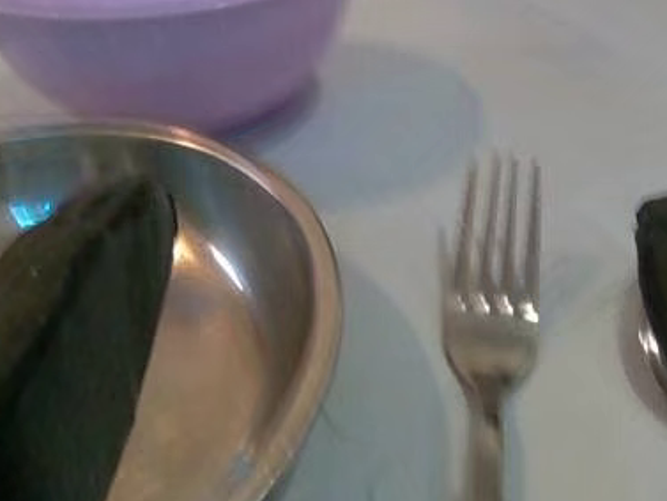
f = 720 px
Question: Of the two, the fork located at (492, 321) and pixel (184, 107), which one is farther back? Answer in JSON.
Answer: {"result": "pixel (184, 107)"}

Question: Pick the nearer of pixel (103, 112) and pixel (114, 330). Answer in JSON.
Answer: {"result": "pixel (114, 330)"}

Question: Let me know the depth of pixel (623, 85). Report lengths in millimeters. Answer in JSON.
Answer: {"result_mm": 305}

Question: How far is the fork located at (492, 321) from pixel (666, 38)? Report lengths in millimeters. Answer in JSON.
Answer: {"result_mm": 240}

